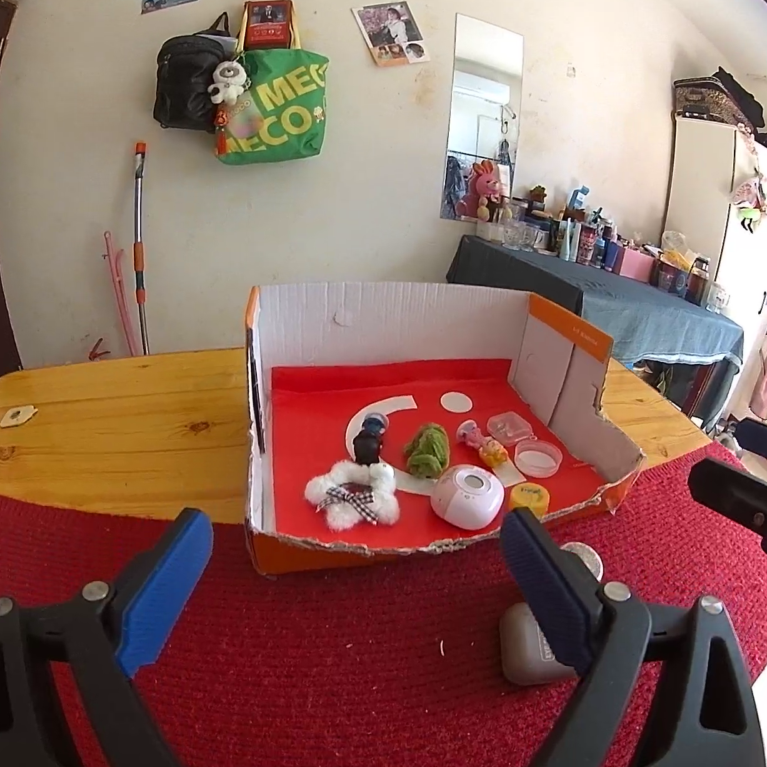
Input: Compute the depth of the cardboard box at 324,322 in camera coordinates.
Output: 34.4cm.
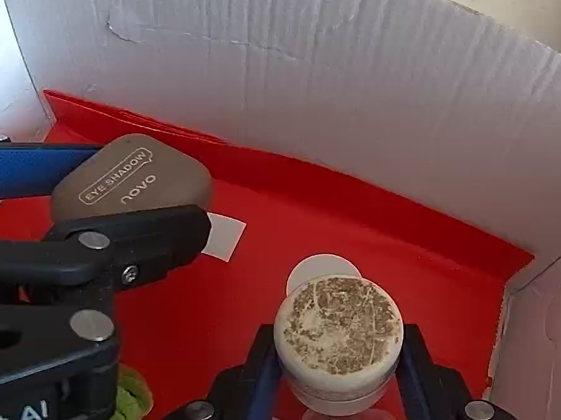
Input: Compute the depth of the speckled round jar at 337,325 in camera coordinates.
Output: 9.6cm.
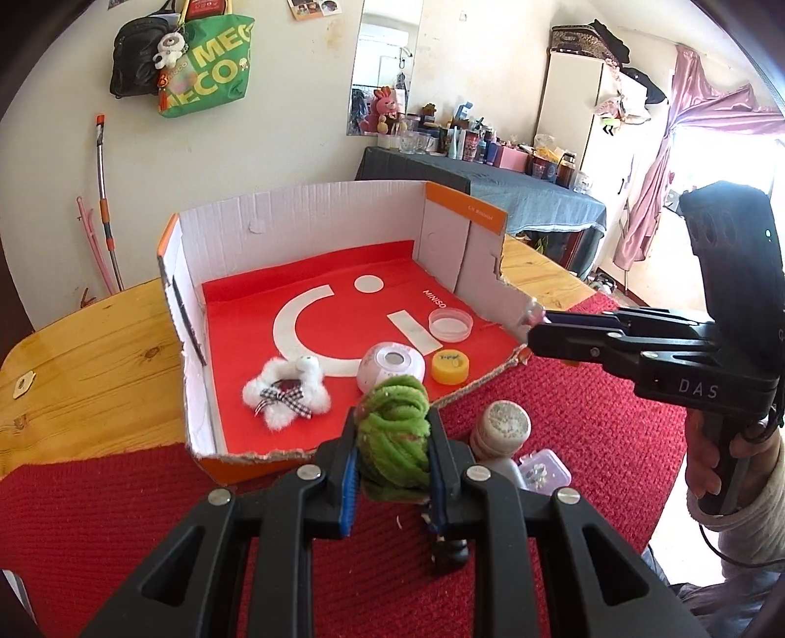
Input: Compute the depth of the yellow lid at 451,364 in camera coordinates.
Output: 22.5cm.
